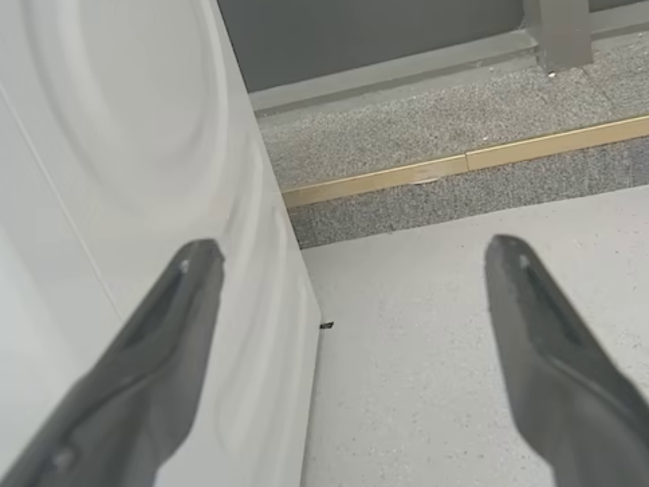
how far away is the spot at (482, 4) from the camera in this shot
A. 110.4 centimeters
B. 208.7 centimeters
A. 110.4 centimeters

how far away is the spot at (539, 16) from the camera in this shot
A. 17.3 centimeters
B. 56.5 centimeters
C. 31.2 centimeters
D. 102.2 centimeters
D. 102.2 centimeters

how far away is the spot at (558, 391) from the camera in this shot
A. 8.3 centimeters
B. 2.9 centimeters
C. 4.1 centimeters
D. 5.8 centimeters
A. 8.3 centimeters

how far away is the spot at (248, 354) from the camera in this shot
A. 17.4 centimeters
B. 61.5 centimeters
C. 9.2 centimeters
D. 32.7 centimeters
B. 61.5 centimeters

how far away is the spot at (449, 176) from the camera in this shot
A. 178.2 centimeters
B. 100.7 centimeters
B. 100.7 centimeters

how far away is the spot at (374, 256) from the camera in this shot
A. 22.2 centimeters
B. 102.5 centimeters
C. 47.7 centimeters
B. 102.5 centimeters

